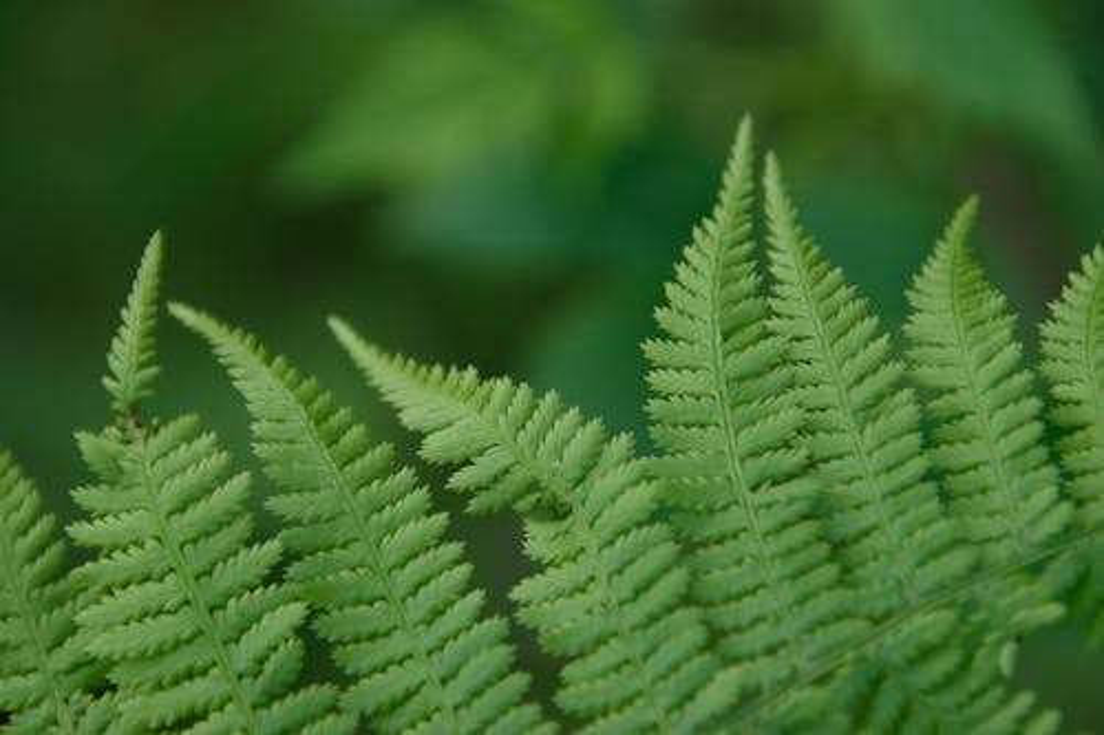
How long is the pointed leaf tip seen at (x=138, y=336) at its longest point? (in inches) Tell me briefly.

I make the pointed leaf tip seen at (x=138, y=336) about 1.1 inches.

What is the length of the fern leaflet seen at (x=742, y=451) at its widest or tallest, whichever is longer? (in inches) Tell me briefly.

Roughly 3.8 inches at its longest.

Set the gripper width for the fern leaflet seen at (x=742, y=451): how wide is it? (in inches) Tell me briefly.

Roughly 1.0 inches.

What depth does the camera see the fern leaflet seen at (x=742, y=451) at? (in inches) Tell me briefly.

Close to 12.6 inches.

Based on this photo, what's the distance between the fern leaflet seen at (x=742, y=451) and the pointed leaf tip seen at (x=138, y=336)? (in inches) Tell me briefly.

roughly 3.8 inches

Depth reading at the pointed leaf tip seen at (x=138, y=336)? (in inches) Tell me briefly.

The camera is 12.1 inches from the pointed leaf tip seen at (x=138, y=336).

